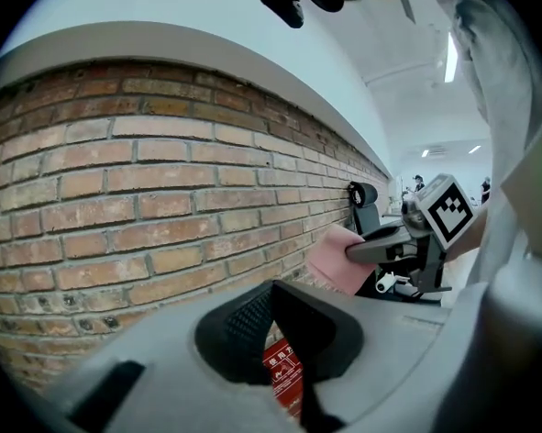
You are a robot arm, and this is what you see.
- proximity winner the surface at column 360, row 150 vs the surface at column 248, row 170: the surface at column 248, row 170
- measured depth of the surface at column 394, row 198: 168.5 cm
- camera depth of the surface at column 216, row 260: 31.6 cm
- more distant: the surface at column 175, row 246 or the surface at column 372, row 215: the surface at column 372, row 215
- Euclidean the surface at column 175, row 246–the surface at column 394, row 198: 253.9 cm
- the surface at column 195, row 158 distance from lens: 27.8 cm
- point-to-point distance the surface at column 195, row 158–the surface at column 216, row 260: 24.9 cm
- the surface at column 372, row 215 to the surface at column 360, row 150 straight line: 51.1 cm
